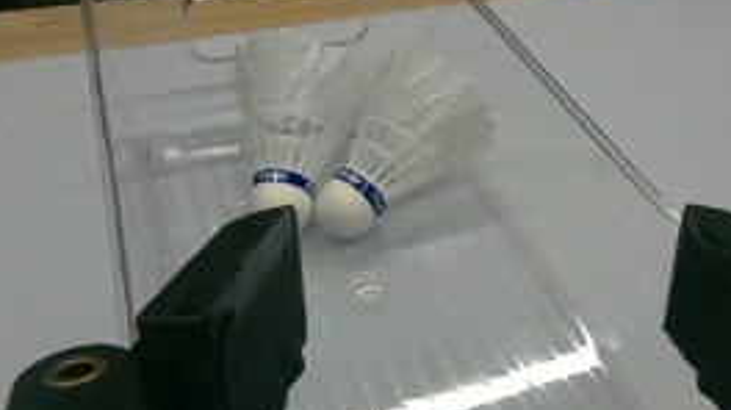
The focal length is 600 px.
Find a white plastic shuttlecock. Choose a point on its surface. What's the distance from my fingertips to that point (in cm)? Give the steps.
Where the fingertips would meet: pixel (499, 282), depth ≈ 11.2 cm
White plastic shuttlecock: pixel (427, 126), depth ≈ 24.9 cm
Ahead = object depth − fingertip depth = 24.9 − 11.2 = 13.7 cm
Right of the fingertips ≈ -1.7 cm
Down from the fingertips ≈ -6.2 cm
Total distance = √(ahead² + right² + down²) = √(13.7² + (-1.7)² + (-6.2)²) = 15.1 cm
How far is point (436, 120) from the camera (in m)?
0.249
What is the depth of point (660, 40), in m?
0.414
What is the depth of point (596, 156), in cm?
20.8
